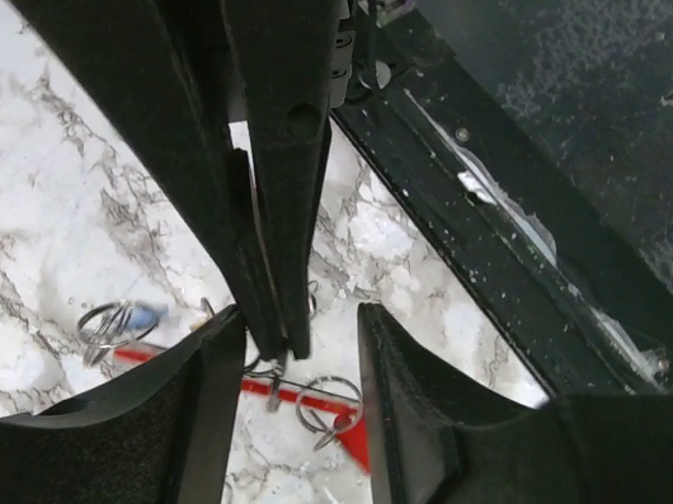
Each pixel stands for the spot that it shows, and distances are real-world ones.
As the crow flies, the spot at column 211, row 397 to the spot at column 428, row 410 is 4.7cm.
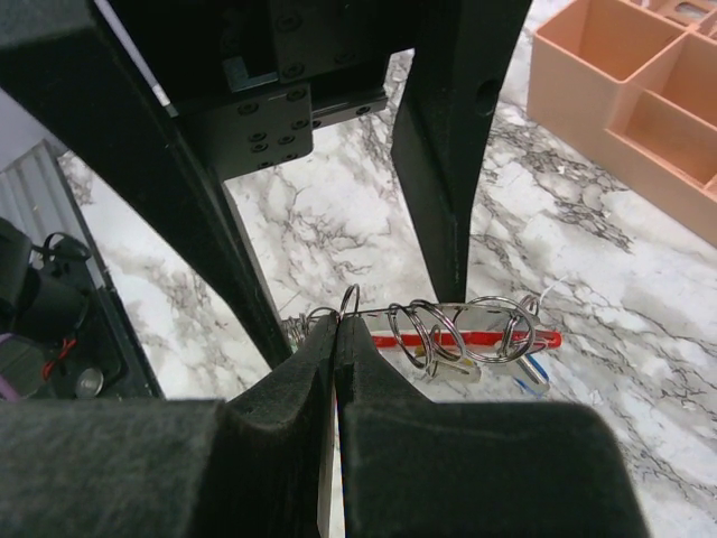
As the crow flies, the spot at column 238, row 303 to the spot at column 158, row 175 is 4.4cm.
